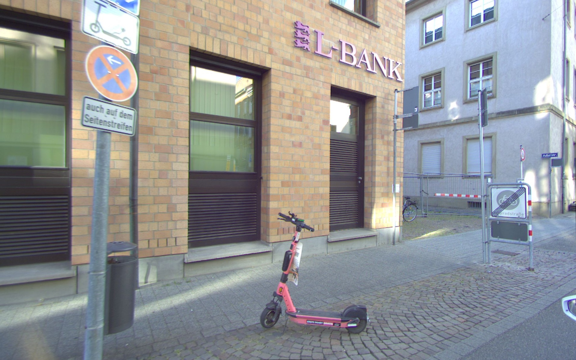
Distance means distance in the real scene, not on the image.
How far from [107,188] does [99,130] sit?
2.15 meters

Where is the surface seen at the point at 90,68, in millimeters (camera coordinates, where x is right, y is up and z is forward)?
(-1512, 826, 2238)

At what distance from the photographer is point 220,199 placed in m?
5.42

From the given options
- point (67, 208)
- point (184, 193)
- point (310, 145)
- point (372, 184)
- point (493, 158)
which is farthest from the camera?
point (493, 158)

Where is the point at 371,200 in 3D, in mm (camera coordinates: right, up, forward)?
(2005, -424, 7269)

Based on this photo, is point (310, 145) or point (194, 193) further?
point (310, 145)

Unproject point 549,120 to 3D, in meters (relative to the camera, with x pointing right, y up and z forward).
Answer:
(12.92, 2.96, 14.73)

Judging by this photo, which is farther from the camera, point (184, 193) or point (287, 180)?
point (287, 180)

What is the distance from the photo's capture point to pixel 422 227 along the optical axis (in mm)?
10018

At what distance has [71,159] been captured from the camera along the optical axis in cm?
394

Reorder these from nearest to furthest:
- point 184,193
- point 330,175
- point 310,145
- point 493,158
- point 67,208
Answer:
point 67,208
point 184,193
point 310,145
point 330,175
point 493,158

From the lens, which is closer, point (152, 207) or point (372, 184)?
point (152, 207)

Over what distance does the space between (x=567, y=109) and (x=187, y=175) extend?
2245cm

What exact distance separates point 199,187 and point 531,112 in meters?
17.1

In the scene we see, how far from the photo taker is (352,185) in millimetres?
7420

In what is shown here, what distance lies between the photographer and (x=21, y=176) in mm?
3953

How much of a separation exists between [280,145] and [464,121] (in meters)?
15.8

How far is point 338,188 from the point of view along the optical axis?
7.07 m

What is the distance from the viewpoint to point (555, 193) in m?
15.9

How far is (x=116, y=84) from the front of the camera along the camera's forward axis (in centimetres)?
243

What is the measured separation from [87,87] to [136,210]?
2444 millimetres

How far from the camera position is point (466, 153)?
56.9 ft

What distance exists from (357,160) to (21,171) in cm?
638
